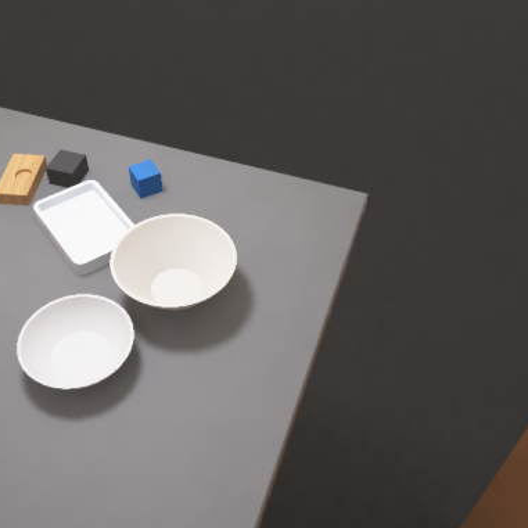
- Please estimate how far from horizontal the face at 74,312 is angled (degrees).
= 53
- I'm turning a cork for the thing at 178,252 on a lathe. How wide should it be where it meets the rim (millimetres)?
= 129
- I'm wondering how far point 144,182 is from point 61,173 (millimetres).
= 110
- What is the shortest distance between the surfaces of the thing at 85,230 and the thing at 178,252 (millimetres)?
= 31
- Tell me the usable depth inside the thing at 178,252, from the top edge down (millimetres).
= 50
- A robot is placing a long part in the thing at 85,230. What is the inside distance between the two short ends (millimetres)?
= 117
